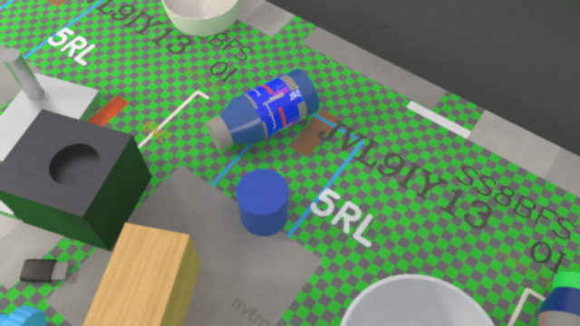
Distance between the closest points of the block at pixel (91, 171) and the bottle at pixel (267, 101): 66 mm
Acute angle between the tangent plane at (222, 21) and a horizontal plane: 82°
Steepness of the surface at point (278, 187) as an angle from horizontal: 0°
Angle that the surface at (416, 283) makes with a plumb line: 9°
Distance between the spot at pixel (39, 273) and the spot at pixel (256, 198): 192 mm
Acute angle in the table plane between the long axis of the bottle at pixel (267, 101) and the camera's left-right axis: 32°
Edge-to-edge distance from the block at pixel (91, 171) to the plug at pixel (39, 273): 21 mm
